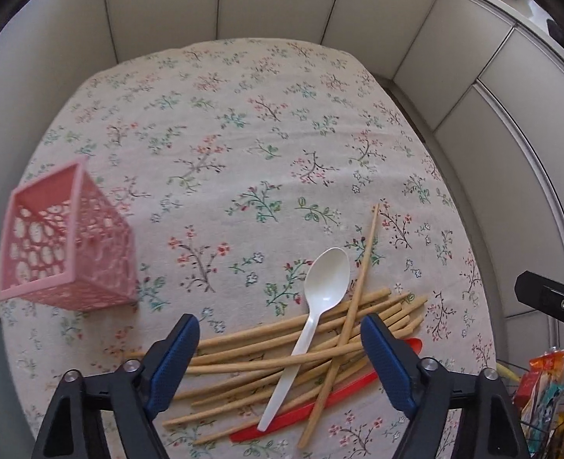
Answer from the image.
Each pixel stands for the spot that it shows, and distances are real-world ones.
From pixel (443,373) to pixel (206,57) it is 488 mm.
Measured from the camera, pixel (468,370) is 183 mm away.
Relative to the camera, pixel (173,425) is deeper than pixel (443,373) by 68 mm.
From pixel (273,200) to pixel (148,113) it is 218 mm.
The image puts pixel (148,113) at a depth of 258 mm.
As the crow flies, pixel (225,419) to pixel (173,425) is 46 mm.
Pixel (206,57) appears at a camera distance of 328 mm.
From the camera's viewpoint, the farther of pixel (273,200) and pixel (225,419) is pixel (273,200).
